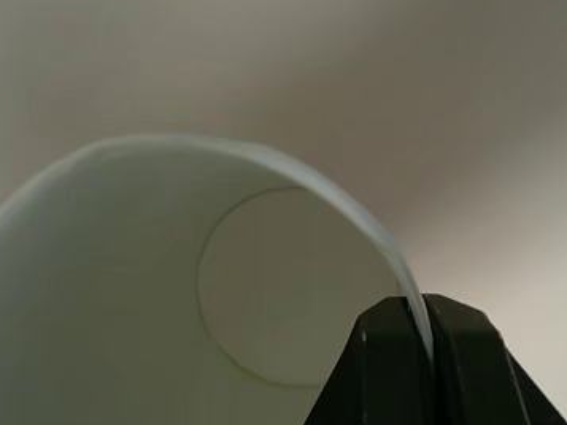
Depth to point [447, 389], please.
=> About 6.7 cm.
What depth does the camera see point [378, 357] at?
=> It's about 7.0 cm away.
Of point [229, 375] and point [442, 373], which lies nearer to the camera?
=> That would be point [442, 373].
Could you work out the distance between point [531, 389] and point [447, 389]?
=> It's about 1.0 cm.
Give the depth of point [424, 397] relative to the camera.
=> 6.6 cm, roughly.
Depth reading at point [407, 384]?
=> It's 6.7 cm away.
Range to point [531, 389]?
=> Around 6.6 cm.
